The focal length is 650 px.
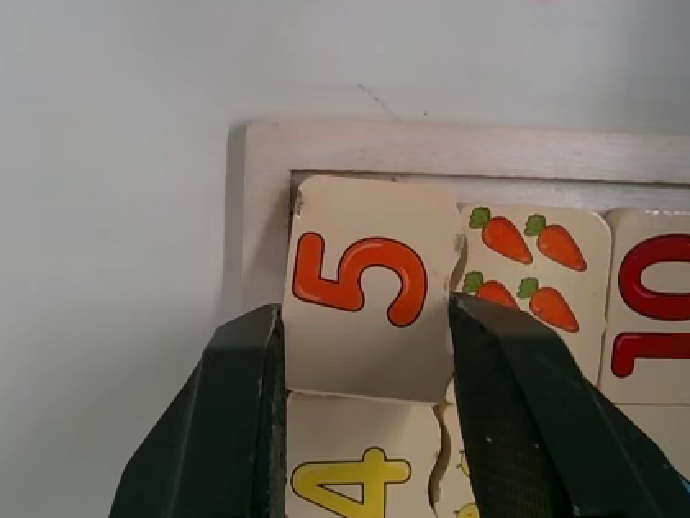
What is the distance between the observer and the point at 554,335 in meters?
0.083

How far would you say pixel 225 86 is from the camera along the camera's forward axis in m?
0.110

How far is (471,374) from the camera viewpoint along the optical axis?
0.093 meters

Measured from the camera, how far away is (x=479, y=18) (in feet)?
0.372

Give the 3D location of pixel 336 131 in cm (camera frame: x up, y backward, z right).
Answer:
(2.2, -11.2, -0.2)

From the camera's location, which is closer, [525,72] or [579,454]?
[579,454]

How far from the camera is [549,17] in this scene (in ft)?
0.376

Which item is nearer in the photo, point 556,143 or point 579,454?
point 579,454

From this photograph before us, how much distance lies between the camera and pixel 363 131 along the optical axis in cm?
11.2

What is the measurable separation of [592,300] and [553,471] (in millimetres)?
61

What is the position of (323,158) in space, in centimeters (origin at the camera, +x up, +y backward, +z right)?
(1.8, -11.2, -0.4)

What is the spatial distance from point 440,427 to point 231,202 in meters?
0.055

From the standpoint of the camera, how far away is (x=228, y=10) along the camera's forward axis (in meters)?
0.108

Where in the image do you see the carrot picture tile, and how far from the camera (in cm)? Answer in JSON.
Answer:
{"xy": [522, 269], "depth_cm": 11.6}

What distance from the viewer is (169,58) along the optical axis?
0.355ft

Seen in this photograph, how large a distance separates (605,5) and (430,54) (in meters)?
0.032
